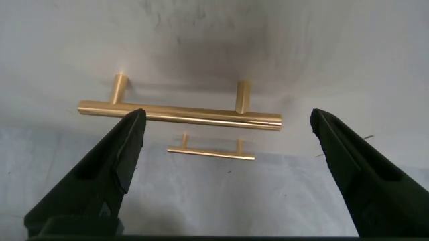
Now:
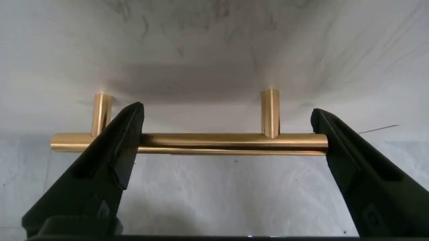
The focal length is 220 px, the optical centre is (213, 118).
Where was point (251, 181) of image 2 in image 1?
[242, 192]
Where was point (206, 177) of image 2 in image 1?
[199, 184]
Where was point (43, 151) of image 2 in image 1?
[50, 145]
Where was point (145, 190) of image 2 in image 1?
[140, 191]
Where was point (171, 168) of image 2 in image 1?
[168, 172]
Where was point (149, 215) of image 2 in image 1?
[140, 215]
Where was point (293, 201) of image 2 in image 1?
[281, 216]
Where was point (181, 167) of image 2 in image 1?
[177, 172]
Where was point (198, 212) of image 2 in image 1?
[188, 218]
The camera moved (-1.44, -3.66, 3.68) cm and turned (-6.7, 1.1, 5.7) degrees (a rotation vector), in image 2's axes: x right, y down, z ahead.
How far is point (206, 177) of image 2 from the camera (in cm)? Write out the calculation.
Same point in image 1: (199, 184)
Lens distortion: small
Without the rotation = (199, 184) rotated by (6.7, -1.1, -5.7) degrees = (200, 158)
Parallax in y = 158 - 177 = -19 px
Pixels from centre = 158 - 118 = 40 px
Depth = (focal length * move down - pixels from centre * move ahead) / parallax = (220 * (-3.66) - 40 * 3.68) / (-19) = (-805.2 - 147.2) / (-19) = -952.4 / (-19) = 50.1 cm
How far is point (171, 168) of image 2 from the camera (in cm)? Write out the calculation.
Same point in image 1: (168, 172)
Lens distortion: small
Without the rotation = (168, 172) rotated by (6.7, -1.1, -5.7) degrees = (169, 150)
Parallax in y = 150 - 168 = -18 px
Pixels from centre = 150 - 118 = 32 px
Depth = (focal length * move down - pixels from centre * move ahead) / parallax = (220 * (-3.66) - 32 * 3.68) / (-18) = (-805.2 - 117.76) / (-18) = -922.96 / (-18) = 51.3 cm
